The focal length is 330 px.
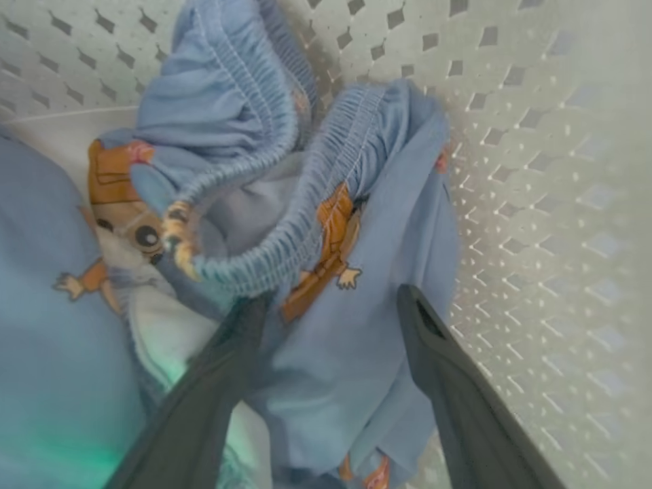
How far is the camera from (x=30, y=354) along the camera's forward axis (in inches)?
3.08

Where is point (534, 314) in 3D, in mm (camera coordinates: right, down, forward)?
(116, 40, 181)

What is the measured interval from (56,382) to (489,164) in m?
0.18

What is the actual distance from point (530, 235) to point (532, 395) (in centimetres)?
9.2

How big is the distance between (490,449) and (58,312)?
103mm

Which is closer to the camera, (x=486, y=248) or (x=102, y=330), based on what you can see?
(x=102, y=330)

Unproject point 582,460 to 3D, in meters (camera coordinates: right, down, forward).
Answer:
(0.153, 0.130, 0.189)

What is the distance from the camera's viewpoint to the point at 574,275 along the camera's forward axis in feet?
0.59

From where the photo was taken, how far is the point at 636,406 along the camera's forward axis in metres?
0.19

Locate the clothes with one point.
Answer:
[348,352]

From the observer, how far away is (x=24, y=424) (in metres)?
0.07

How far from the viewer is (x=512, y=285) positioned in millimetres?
178

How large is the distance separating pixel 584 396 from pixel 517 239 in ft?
0.34

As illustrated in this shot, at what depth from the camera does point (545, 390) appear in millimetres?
186

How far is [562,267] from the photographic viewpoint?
18.0cm

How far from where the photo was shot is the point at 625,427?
192mm

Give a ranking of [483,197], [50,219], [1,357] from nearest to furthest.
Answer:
[1,357] → [50,219] → [483,197]

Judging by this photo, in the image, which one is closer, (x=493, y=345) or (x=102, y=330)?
(x=102, y=330)
